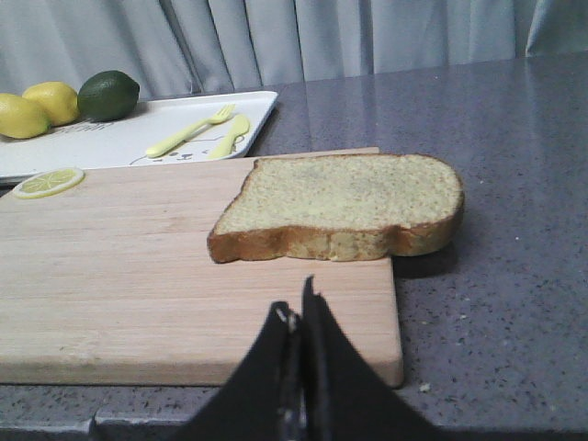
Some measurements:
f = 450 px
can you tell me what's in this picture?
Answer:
a slice of bread sits on a wooden cutting board on a dark speckled counter, with a white tray holding pale yellow-green utensils, some yellow fruit and a dark green fruit behind it.
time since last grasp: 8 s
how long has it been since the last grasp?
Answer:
8 seconds
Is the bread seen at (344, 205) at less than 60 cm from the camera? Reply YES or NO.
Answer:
YES
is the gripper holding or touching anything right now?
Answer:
it doesn't look like the gripper is holding anything.
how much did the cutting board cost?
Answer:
can't tell from a photo
